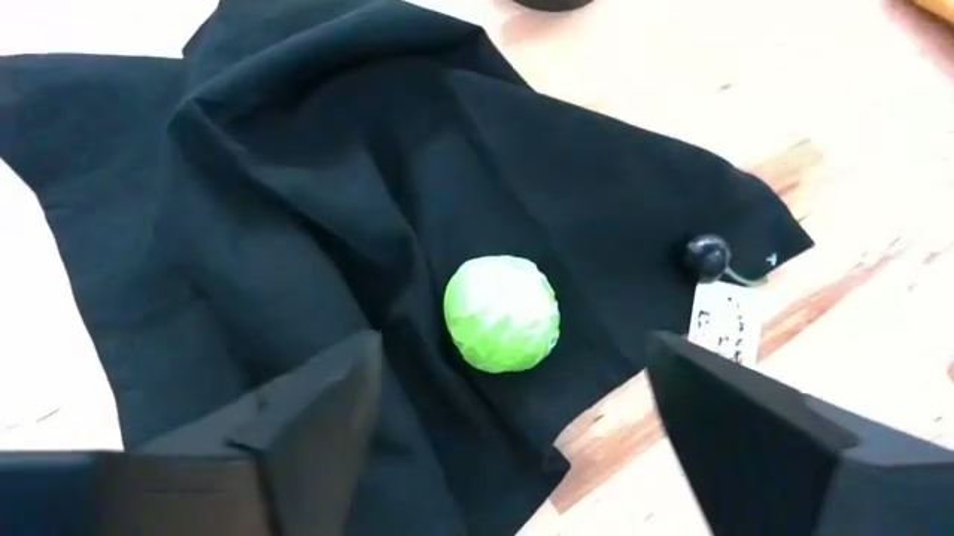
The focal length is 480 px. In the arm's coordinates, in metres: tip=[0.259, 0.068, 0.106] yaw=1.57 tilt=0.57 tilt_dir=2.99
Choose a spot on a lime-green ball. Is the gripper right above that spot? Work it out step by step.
Lime-green ball: at (501, 310)
Spot straight below the gripper: (487, 364)
Gap right in the picture ≈ 0.005 m
Gap up in the picture ≈ 0.021 m
Picture right, in the arm's axes = (cos(yaw), sin(yaw)) = (cos(1.57), sin(1.57)) = (0.001, 1.000)
Picture up, in the arm's axes = (-sin(yaw), cos(yaw)) = (-1.000, 0.001)
Move = gap right × picture right + gap up × picture up = 0.005 × (0.001, 1.000) + 0.021 × (-1.000, 0.001) = (-0.021, 0.005) m
Target = tip + move = (0.259, 0.068) + (-0.021, 0.005) = (0.238, 0.073) m
Distance to move = √((-0.021)² + 0.005²) = 0.022 m
Lined up (within 0.02 m)? 0.022 ≥ 0.02, so no
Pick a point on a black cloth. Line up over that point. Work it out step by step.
Black cloth: at (276, 177)
Spot straight below the gripper: (487, 364)
Gap right in the picture ≈ -0.083 m
Gap up in the picture ≈ 0.071 m
Picture right, in the arm's axes = (cos(yaw), sin(yaw)) = (cos(1.57), sin(1.57)) = (0.001, 1.000)
Picture up, in the arm's axes = (-sin(yaw), cos(yaw)) = (-1.000, 0.001)
Move = gap right × picture right + gap up × picture up = -0.083 × (0.001, 1.000) + 0.071 × (-1.000, 0.001) = (-0.071, -0.083) m
Target = tip + move = (0.259, 0.068) + (-0.071, -0.083) = (0.188, -0.015) m
Distance to move = √((-0.071)² + (-0.083)²) = 0.109 m
Lined up already (within 0.02 m)? 0.109 ≥ 0.02, so no
